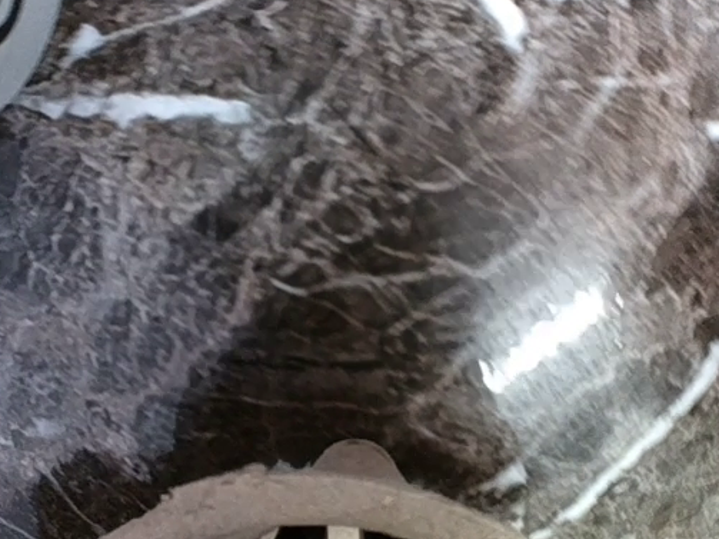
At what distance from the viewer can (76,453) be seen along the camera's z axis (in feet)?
0.365

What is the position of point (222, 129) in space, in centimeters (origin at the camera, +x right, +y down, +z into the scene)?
(-2.7, -2.7, 9.0)

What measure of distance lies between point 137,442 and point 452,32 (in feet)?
0.384

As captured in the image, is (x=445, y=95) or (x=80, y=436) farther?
(x=80, y=436)

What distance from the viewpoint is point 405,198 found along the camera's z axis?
9.3cm

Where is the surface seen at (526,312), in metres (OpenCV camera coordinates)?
(0.035, 0.009, 0.098)

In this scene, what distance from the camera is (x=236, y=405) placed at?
105 millimetres

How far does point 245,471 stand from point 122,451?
3.3 centimetres

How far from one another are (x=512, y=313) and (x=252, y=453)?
6.7cm

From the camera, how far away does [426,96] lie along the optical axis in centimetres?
8.8

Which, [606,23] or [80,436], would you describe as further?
[80,436]

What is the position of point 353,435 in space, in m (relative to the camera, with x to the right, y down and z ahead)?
(-0.001, 0.037, 0.106)

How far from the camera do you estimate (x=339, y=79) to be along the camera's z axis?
87mm

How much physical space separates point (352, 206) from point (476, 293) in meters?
0.030

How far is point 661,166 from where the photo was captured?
8.9 centimetres

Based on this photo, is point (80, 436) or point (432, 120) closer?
point (432, 120)

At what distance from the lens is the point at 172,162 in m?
0.092

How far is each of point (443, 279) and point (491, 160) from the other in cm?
2.5

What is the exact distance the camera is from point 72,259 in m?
0.097

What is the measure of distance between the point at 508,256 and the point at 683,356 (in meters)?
0.055

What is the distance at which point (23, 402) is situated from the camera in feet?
0.354
